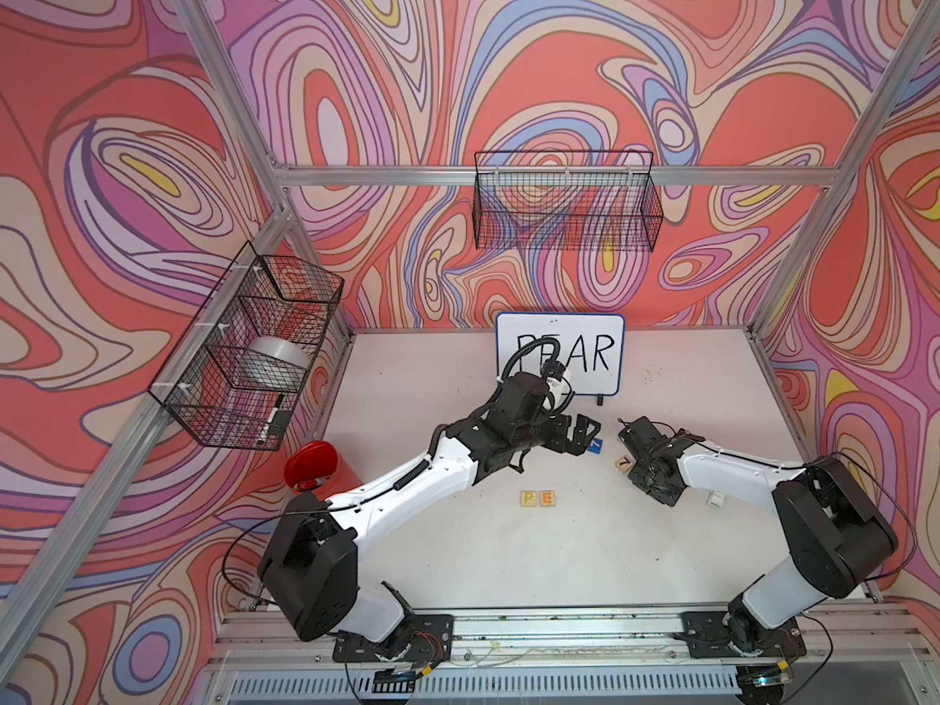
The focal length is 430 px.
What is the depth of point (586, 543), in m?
0.86
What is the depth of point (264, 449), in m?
0.70
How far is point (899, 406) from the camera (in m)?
0.78
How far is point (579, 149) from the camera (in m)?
0.90
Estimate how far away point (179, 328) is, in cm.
65.6
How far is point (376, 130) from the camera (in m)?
0.86
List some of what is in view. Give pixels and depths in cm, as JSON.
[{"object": "white tape roll", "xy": [271, 361], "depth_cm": 70.6}]
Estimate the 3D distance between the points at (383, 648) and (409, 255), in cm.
83.7
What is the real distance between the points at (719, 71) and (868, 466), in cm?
81.3
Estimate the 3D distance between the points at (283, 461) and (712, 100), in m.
1.07
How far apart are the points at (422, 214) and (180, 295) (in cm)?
50.2
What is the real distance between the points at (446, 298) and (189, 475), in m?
0.69
